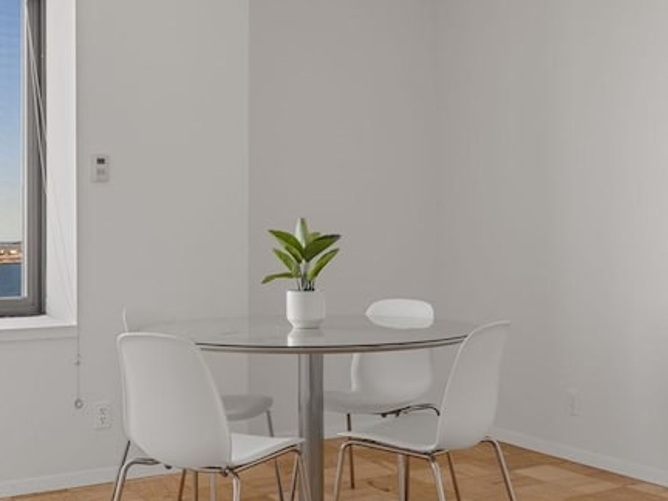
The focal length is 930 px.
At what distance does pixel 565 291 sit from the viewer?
4798mm

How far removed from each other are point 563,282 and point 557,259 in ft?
0.41

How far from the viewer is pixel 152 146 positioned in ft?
14.4

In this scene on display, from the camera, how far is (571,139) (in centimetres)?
476

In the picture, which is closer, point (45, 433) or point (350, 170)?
point (45, 433)

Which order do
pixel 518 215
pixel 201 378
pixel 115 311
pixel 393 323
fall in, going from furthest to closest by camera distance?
1. pixel 518 215
2. pixel 115 311
3. pixel 393 323
4. pixel 201 378

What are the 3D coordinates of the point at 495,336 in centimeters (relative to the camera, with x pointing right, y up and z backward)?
(50, -27, -291)

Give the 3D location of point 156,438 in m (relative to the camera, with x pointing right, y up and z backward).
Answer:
(-0.52, -0.55, -2.70)

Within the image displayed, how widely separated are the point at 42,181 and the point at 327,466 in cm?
198

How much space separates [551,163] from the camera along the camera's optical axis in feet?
16.0

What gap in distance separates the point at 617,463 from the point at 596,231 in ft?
3.69

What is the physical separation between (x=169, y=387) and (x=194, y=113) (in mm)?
2168

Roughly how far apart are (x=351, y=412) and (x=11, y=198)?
6.76 ft

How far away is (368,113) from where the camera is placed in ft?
17.9

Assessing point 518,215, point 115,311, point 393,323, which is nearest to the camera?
point 393,323

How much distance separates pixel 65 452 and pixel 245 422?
2.97 feet

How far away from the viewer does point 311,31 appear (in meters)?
5.24

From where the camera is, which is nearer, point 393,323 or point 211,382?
point 211,382

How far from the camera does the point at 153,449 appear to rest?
2722 millimetres

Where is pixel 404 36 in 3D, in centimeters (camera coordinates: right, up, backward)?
(42, 128, -557)

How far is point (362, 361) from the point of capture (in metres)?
3.98

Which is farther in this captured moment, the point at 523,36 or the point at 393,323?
the point at 523,36

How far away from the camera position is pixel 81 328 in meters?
4.22
